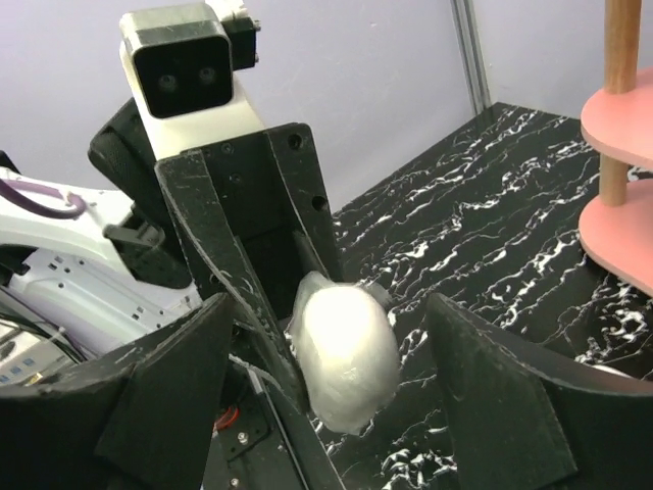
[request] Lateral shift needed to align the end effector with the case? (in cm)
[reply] right by 0.6 centimeters
